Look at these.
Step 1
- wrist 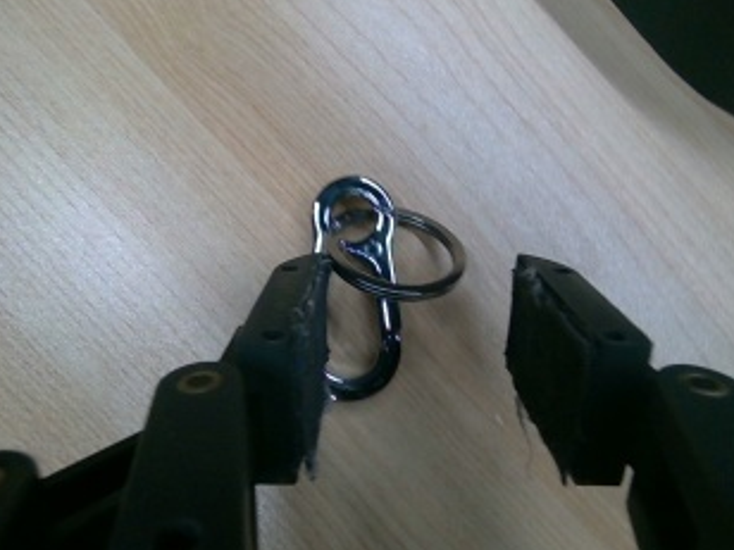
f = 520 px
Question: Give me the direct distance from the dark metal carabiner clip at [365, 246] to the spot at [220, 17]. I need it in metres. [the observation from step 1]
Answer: approximately 0.064 metres

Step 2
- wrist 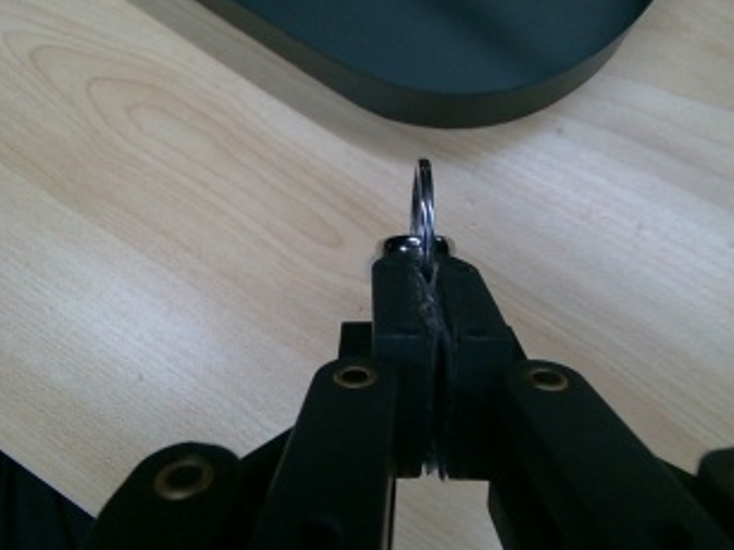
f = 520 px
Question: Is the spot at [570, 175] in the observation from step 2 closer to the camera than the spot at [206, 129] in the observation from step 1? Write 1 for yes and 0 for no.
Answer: 0

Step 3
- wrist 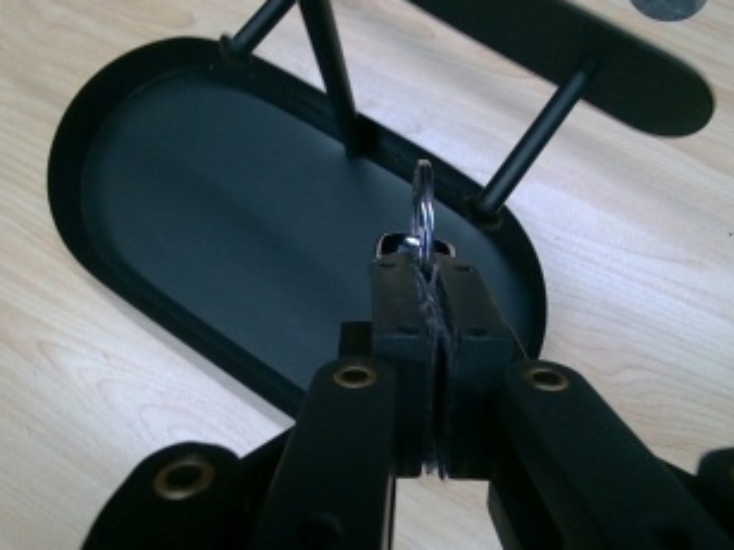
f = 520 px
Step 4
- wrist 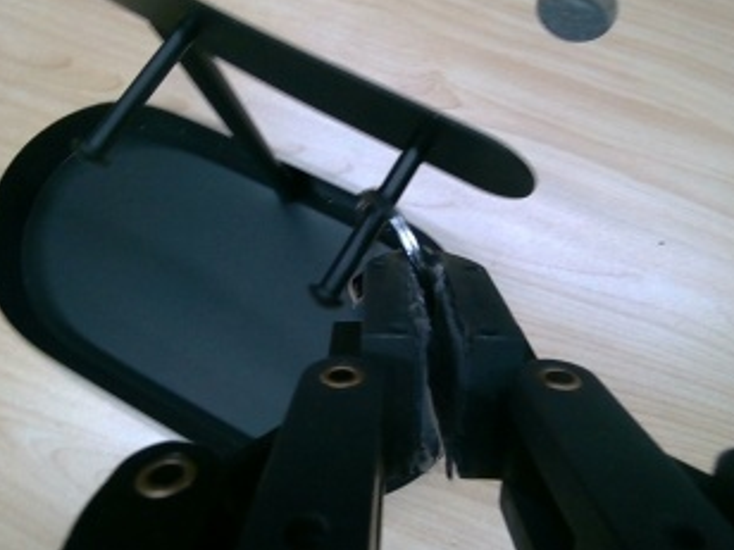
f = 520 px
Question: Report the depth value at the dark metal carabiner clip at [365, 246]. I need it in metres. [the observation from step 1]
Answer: approximately 0.118 metres

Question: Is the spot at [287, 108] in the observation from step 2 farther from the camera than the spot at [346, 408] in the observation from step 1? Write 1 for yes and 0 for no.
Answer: 1

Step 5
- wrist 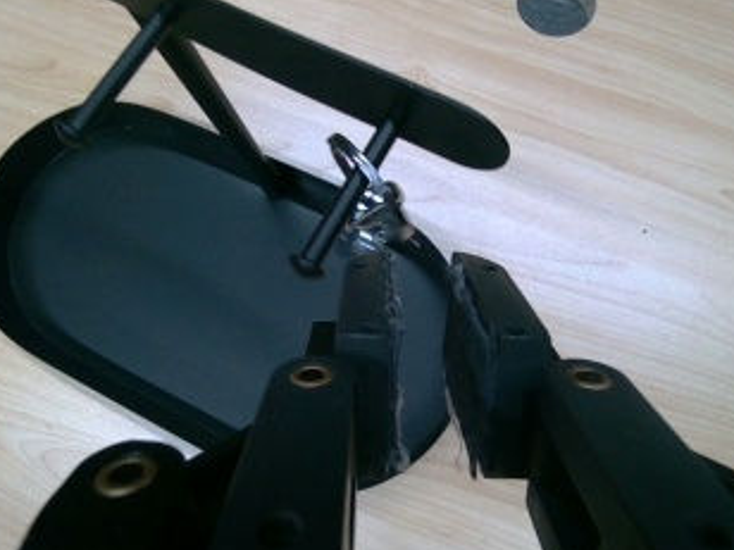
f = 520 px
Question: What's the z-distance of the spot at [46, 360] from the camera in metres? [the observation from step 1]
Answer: approximately 0.115 metres

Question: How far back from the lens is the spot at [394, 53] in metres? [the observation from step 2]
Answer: approximately 0.199 metres

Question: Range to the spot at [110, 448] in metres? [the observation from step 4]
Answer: approximately 0.299 metres

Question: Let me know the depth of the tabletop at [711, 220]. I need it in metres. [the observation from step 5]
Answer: approximately 0.290 metres

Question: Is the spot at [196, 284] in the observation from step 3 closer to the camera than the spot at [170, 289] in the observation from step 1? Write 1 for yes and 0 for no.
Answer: 0

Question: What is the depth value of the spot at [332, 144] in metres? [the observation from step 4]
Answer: approximately 0.320 metres

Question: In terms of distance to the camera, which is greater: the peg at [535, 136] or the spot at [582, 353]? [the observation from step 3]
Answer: the spot at [582, 353]

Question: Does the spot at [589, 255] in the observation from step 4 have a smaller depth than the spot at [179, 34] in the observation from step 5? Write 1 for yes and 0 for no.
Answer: 0

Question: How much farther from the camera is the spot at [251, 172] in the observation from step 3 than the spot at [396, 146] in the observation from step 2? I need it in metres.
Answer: 0.115 metres

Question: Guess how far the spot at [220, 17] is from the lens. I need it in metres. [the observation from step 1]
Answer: approximately 0.122 metres

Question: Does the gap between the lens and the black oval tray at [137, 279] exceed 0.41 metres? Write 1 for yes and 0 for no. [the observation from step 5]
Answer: 0

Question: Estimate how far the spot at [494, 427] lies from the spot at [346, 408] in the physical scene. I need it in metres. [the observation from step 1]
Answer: approximately 0.034 metres

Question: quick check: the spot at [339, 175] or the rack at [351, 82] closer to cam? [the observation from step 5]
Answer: the rack at [351, 82]

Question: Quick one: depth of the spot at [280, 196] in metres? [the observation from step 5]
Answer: approximately 0.311 metres

